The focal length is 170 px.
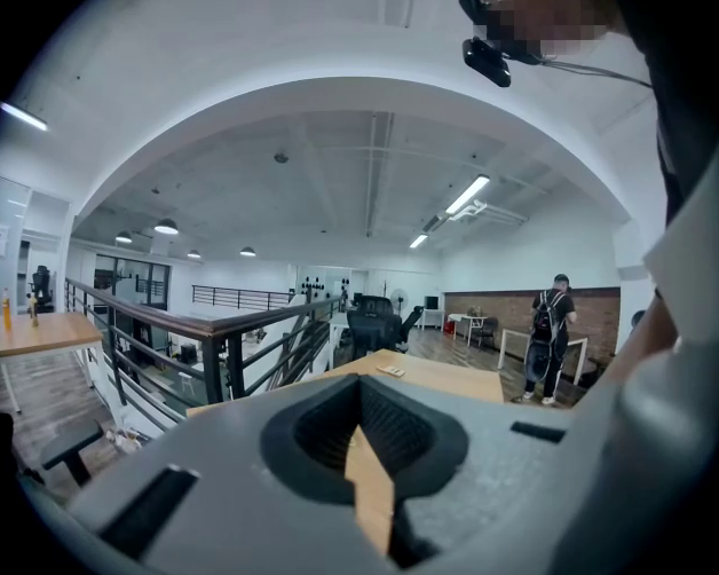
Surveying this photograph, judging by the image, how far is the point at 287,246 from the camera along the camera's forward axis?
5.055m

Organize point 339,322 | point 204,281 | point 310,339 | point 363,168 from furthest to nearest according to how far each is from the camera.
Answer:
point 204,281
point 363,168
point 339,322
point 310,339

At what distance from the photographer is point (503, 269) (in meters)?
3.181

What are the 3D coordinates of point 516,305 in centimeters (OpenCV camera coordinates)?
(321.8, 36.1, 280.5)

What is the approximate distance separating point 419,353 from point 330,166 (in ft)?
13.263

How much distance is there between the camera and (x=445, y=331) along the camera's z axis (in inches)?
196.86

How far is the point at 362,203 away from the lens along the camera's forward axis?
4.043 meters

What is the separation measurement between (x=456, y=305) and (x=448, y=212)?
307.9 cm

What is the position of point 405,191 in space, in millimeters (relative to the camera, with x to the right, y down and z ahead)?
(996, -2063, 3379)

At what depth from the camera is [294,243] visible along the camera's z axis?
5211 millimetres

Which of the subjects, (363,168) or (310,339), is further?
(363,168)

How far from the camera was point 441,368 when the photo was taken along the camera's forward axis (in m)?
0.918

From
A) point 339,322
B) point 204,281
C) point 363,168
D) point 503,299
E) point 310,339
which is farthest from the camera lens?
point 204,281

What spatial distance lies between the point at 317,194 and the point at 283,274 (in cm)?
266.0

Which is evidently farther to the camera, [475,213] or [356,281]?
[356,281]

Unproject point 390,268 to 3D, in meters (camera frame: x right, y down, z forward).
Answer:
(0.957, -0.577, 5.181)

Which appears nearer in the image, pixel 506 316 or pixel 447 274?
pixel 506 316

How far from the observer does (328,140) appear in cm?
219.4

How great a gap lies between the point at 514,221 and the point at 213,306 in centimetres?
874.6

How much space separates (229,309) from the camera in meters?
5.072

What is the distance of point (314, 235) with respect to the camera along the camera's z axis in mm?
5183

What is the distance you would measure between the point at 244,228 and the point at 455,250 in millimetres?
7097

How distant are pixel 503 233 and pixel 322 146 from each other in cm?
408.3
